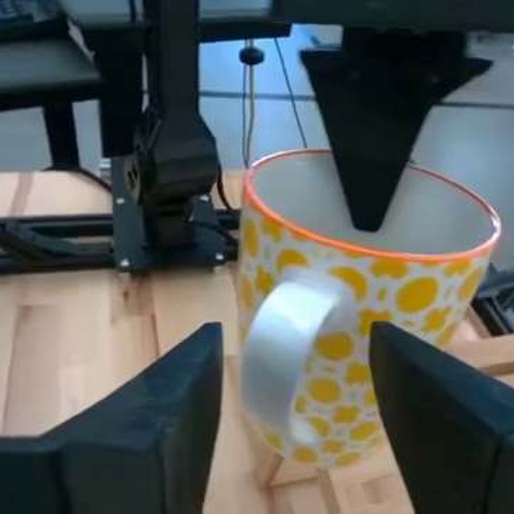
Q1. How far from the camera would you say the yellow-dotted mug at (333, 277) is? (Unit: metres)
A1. 0.130 m.

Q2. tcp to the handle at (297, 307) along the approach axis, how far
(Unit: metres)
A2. 0.017 m.

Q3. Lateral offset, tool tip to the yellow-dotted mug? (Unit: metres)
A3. 0.011 m to the right.

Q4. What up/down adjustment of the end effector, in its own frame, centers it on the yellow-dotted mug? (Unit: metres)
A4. 0.005 m up.

